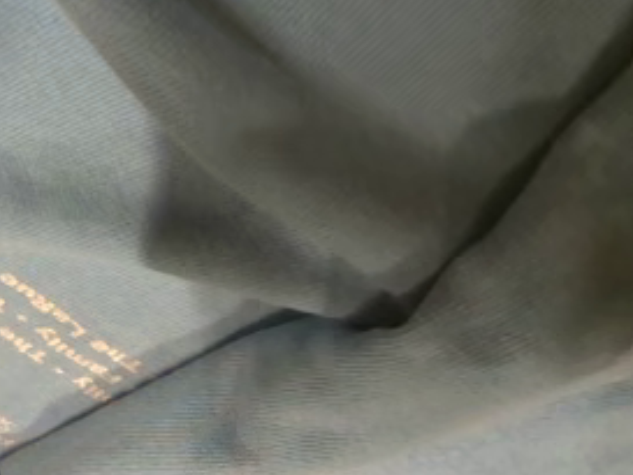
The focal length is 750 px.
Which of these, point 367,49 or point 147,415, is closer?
point 367,49

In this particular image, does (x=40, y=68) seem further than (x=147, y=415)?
No

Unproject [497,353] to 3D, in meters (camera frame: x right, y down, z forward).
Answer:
(0.027, 0.017, 0.113)

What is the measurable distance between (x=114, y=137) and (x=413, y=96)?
0.171 ft

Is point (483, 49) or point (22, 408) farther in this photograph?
point (22, 408)

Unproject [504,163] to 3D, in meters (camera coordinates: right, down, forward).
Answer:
(0.029, -0.011, 0.116)

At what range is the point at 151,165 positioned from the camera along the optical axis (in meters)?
0.13

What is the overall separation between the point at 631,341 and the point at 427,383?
3.1 cm

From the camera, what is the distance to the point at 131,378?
0.17 m

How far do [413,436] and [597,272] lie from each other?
0.04m

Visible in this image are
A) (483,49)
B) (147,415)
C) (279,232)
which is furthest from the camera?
(147,415)

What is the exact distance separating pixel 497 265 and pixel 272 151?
3.9cm

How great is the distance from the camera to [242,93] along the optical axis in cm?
11.5

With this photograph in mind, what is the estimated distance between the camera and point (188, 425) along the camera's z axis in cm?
15.9

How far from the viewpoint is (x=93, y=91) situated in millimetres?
124

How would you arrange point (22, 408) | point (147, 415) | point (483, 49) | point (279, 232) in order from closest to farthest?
point (483, 49) < point (279, 232) < point (147, 415) < point (22, 408)

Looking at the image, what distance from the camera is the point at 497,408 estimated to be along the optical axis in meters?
0.12

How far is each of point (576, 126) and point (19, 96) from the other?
90mm

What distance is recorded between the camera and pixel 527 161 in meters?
0.12

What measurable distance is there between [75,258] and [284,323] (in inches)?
1.70

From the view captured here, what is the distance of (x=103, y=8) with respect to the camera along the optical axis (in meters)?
0.11

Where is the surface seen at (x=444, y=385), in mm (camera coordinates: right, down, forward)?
(20, 23, 119)

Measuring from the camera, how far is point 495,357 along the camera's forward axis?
4.45 inches
